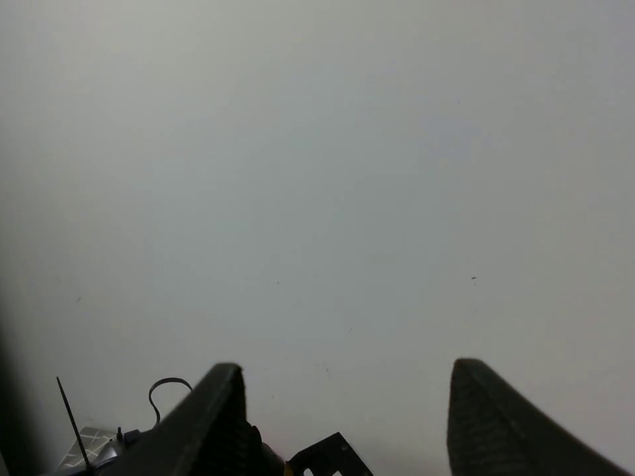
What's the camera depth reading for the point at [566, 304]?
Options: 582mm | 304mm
582mm
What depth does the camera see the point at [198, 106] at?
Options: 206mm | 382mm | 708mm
708mm
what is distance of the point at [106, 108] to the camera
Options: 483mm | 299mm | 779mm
779mm
